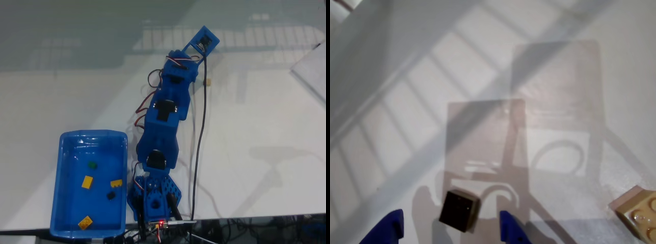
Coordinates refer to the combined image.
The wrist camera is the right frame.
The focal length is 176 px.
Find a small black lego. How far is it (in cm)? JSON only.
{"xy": [459, 209], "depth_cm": 9.1}
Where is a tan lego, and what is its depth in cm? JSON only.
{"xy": [636, 211], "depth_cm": 7.0}
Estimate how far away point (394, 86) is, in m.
0.136
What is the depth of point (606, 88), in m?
0.088
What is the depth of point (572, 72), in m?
0.095
